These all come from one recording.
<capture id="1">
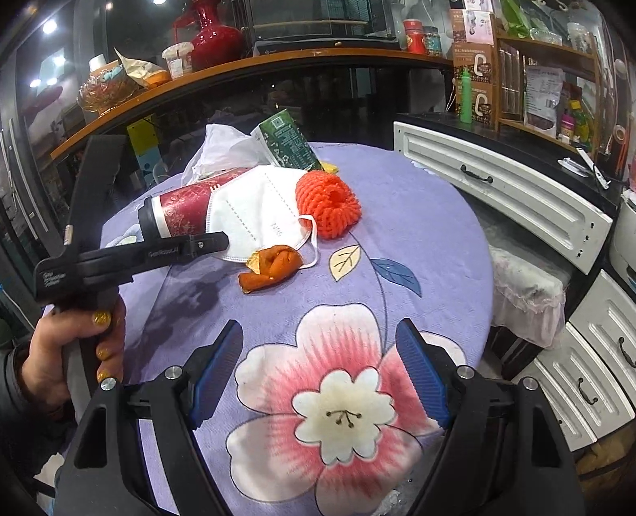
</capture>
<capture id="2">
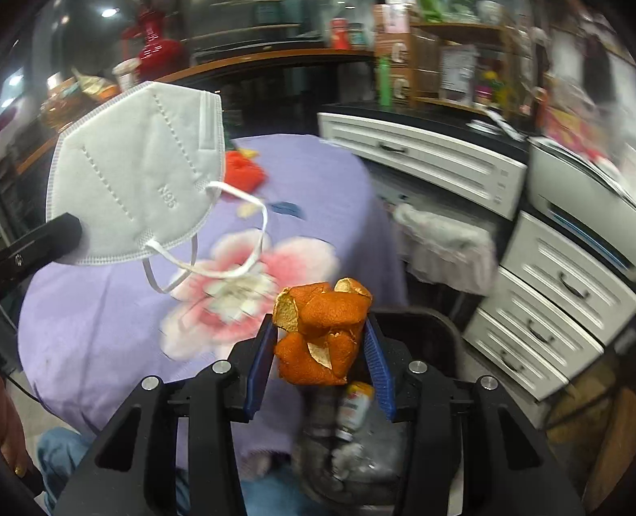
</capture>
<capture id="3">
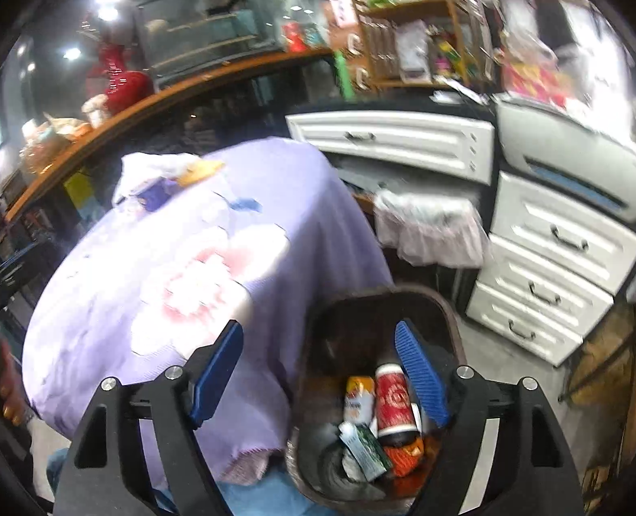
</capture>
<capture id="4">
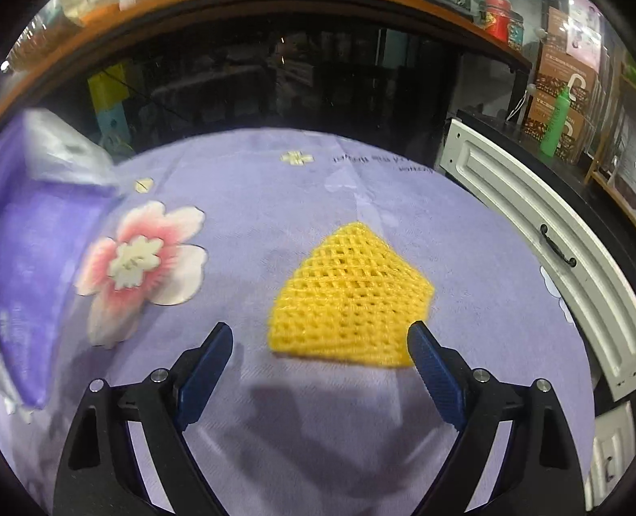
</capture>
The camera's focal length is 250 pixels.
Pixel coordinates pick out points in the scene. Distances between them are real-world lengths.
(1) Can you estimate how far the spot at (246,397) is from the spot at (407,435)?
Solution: Roughly 89 mm.
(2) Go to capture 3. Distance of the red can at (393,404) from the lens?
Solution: Roughly 408 mm.
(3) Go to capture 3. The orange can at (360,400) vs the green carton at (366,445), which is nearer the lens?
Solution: The green carton.
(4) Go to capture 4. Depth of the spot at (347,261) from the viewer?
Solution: Roughly 147 mm.
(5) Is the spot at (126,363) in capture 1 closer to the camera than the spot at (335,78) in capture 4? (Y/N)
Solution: Y.
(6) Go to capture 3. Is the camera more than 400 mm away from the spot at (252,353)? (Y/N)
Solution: N.
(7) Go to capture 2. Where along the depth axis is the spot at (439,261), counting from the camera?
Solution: Roughly 671 mm.
